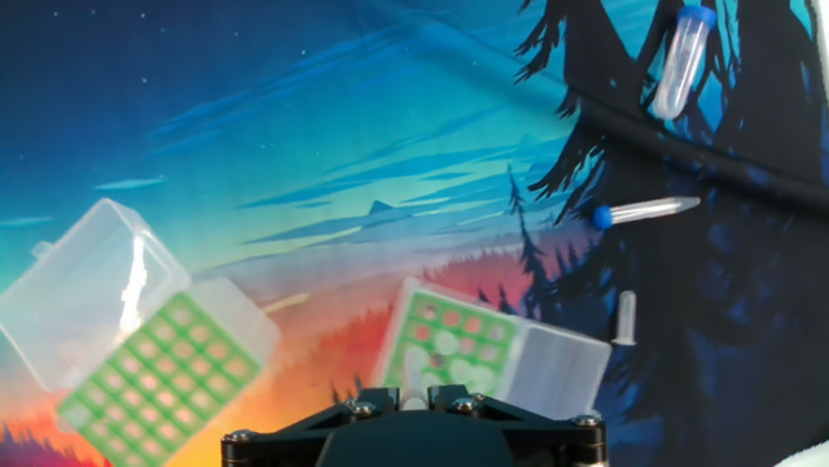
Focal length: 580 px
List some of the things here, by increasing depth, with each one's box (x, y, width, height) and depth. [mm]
1. green tube rack box: [58, 280, 220, 187]; 430 mm
2. blue-capped centrifuge tube: [652, 6, 64, 113]; 567 mm
3. small clear microtube: [593, 197, 108, 33]; 572 mm
4. small clear microtube: [613, 291, 23, 55]; 591 mm

